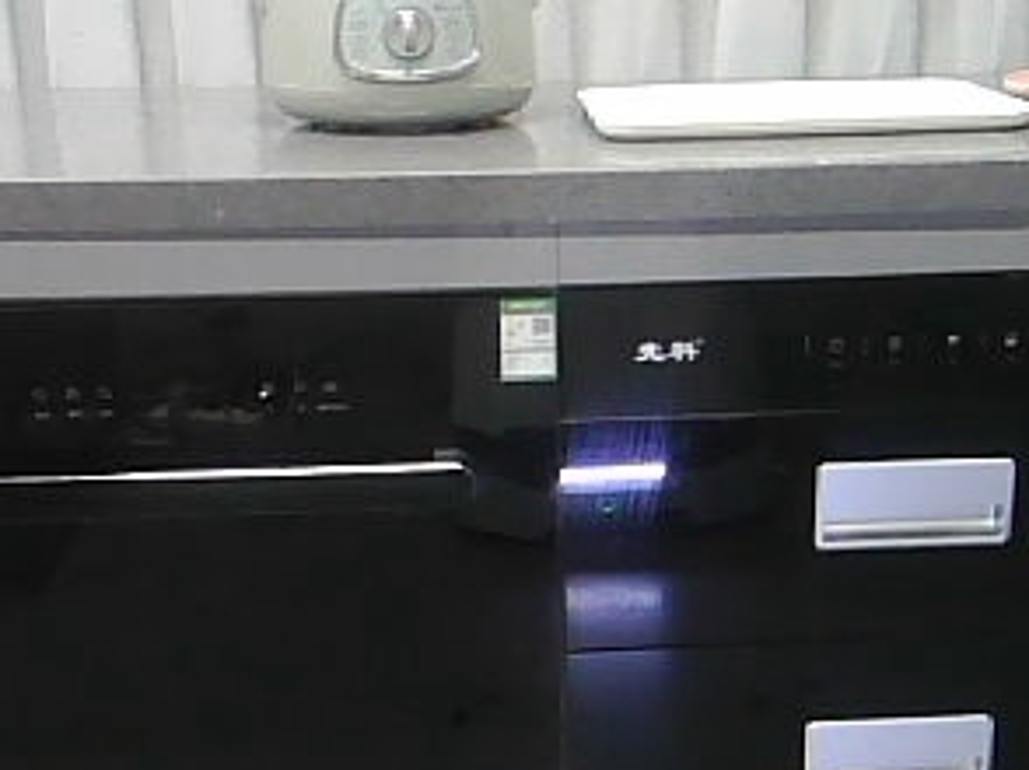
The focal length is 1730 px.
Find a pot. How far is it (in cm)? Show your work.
Position in the image: (372, 40)
Endpoints: (264, 42), (530, 42)
Span in pixels = 530 - 264 = 266 px
Real span ~ 23.0 cm
Distance = focal length * real span / span in pixels = 1730 * 23.0 / 266 = 149.6 cm
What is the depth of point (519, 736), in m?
1.491
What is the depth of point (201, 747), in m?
1.467
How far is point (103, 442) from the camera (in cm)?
136.6
